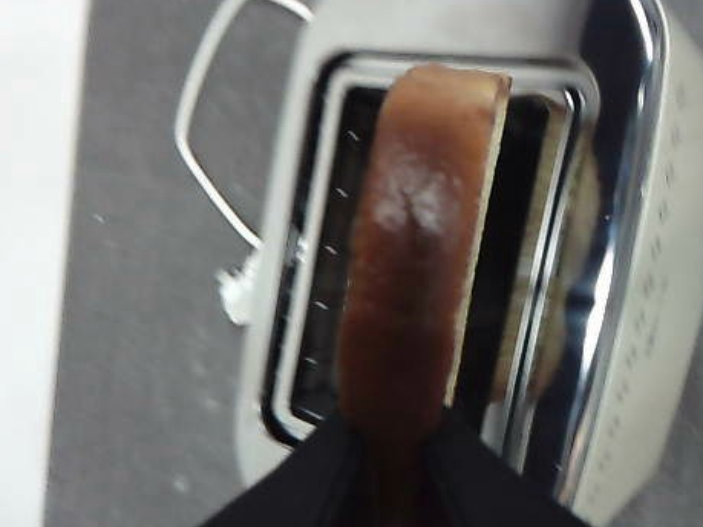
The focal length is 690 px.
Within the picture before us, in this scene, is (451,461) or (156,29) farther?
(156,29)

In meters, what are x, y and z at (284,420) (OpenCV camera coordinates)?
(-0.028, 0.066, 0.296)

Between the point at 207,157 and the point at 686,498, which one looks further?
the point at 207,157

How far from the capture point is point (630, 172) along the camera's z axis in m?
0.215

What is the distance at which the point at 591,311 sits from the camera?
0.720ft

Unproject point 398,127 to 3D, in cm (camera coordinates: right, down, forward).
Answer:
(0.7, -1.9, 9.5)

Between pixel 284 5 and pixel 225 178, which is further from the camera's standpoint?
pixel 225 178

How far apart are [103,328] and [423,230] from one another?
0.658 meters

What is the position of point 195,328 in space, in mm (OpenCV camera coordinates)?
(-136, 57, 618)

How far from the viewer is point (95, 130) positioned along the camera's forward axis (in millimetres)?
697

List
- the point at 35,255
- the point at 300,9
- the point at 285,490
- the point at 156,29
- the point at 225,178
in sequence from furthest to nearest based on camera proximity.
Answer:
the point at 35,255, the point at 156,29, the point at 225,178, the point at 300,9, the point at 285,490

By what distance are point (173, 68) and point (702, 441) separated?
0.504 metres

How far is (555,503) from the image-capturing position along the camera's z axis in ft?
0.276

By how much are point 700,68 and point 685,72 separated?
3.5 centimetres

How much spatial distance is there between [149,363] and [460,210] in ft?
1.990

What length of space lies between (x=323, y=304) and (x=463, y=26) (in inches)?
5.01

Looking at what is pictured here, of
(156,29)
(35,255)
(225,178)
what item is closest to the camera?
(225,178)

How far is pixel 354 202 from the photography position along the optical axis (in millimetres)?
302

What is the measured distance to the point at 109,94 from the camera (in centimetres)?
68.1

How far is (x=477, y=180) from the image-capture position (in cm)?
9.4

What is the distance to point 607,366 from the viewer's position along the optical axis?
0.737 ft

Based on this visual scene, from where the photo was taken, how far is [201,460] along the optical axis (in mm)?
618

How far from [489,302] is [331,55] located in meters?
0.119
